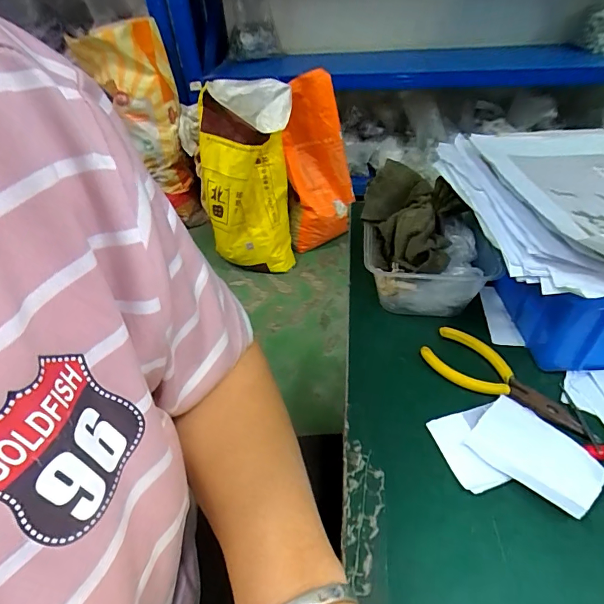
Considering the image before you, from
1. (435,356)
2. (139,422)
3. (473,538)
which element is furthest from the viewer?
(435,356)

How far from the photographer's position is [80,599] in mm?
161

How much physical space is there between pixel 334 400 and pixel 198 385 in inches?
41.98

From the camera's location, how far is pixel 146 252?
0.181 metres

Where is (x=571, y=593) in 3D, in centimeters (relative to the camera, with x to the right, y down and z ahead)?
(14.2, 15.3, 22.2)

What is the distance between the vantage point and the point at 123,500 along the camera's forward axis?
0.180 meters

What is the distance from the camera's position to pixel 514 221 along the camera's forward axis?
0.975 ft

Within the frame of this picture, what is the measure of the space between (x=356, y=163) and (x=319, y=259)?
0.661 meters

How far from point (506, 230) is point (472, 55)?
1.724 m

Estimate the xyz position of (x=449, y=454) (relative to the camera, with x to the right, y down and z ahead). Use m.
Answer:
(0.098, 0.101, 0.280)

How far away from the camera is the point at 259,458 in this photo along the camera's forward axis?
0.244m

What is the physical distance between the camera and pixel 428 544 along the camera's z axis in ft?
0.798

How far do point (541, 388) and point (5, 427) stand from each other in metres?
0.328

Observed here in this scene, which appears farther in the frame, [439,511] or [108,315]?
[439,511]

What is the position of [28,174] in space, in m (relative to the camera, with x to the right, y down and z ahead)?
(-0.095, -0.045, 0.147)

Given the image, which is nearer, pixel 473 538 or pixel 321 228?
pixel 473 538

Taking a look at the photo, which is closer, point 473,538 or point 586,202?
point 473,538

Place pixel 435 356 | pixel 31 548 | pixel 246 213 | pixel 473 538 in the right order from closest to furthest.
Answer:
pixel 31 548 → pixel 473 538 → pixel 435 356 → pixel 246 213

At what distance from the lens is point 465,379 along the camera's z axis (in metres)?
0.319

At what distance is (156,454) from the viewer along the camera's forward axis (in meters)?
0.194

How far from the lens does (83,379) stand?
0.168 meters

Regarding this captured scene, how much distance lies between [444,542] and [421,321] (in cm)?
18.2

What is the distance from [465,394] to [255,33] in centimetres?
262.8
